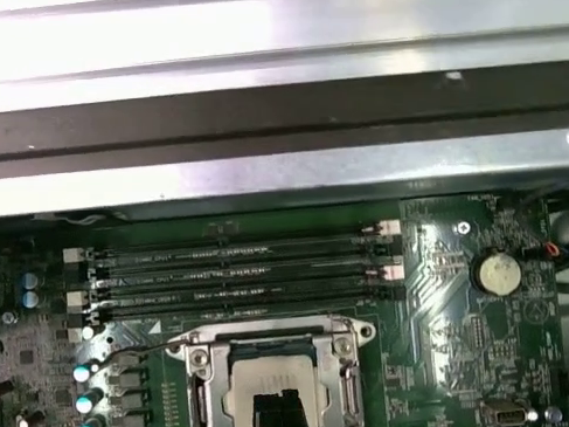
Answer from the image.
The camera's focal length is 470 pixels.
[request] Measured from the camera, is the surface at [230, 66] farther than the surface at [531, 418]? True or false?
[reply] true
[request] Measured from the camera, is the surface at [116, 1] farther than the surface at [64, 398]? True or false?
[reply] true
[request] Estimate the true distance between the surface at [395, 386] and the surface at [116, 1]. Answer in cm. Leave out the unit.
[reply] 25.4
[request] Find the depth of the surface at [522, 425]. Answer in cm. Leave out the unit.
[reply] 22.9
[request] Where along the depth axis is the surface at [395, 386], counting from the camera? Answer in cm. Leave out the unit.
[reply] 22.7
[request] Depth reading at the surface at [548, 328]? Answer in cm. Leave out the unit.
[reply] 23.4
